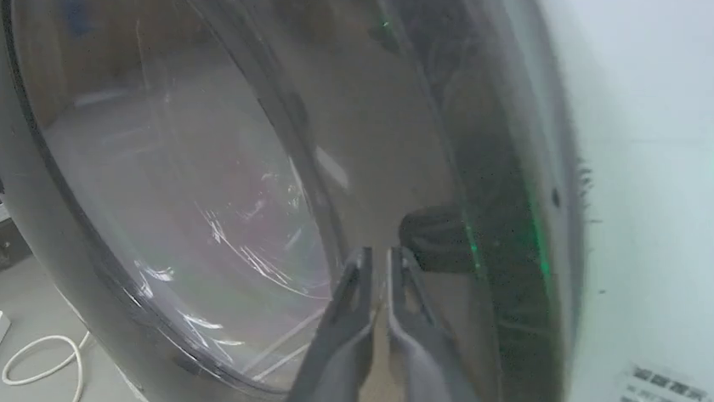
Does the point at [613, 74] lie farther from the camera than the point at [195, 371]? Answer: No
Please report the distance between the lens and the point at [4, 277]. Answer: 1008 mm
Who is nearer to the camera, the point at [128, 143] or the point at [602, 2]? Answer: The point at [602, 2]
